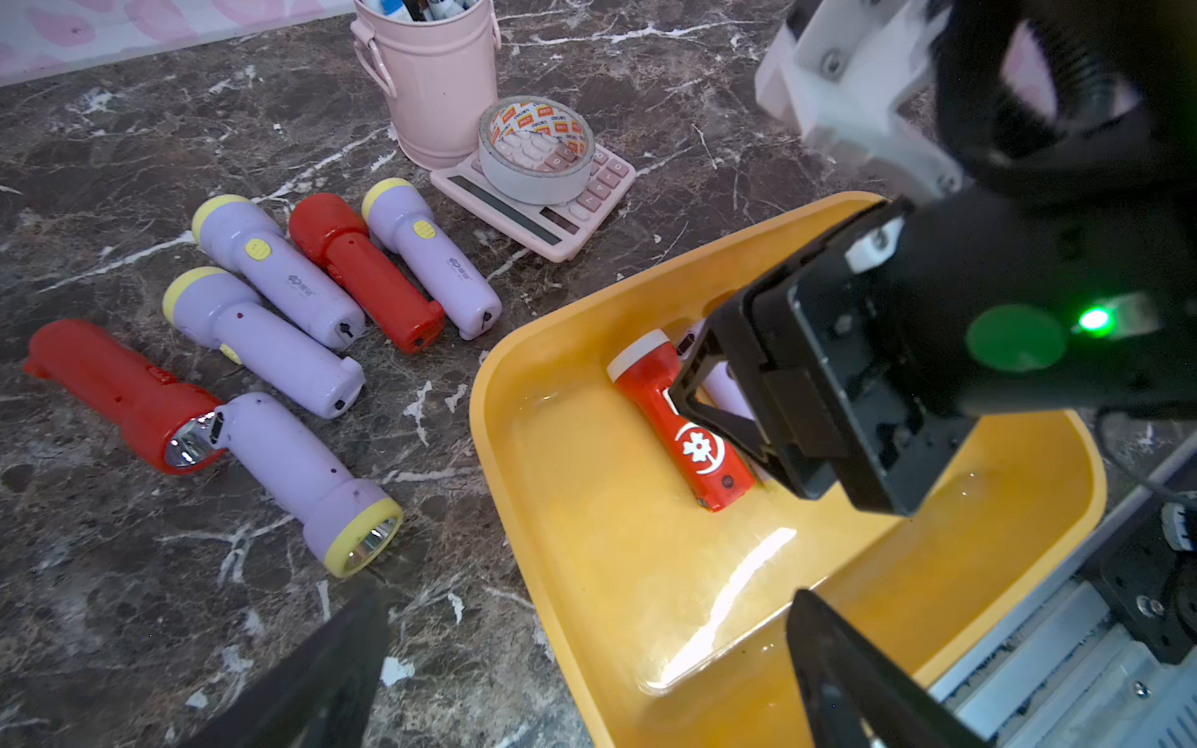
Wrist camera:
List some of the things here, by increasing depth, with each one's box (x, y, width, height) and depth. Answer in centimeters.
purple flashlight: [209, 393, 194, 184], 22.7 cm
red flashlight: [24, 320, 200, 155], 23.6 cm
purple flashlight: [163, 267, 202, 151], 26.2 cm
yellow plastic tray: [471, 193, 635, 554], 26.6 cm
purple flashlight: [192, 195, 173, 155], 28.2 cm
red flashlight: [607, 330, 148, 182], 28.3 cm
red flashlight: [289, 194, 156, 159], 29.2 cm
pink metal bucket: [350, 0, 151, 170], 29.4 cm
purple flashlight: [362, 178, 140, 162], 30.0 cm
pink calculator: [431, 144, 204, 118], 32.4 cm
tape roll: [479, 96, 117, 109], 35.8 cm

